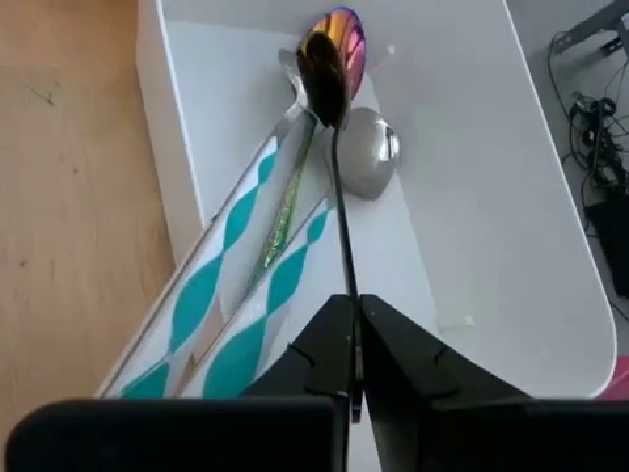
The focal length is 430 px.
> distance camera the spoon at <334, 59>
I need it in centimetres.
18.2 cm
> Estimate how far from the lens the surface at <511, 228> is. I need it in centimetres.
17.8 cm
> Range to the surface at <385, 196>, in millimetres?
218 mm
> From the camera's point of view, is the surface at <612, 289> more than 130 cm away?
yes
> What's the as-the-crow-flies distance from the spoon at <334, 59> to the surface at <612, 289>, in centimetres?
224.6 cm
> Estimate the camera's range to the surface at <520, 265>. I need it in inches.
6.9 in
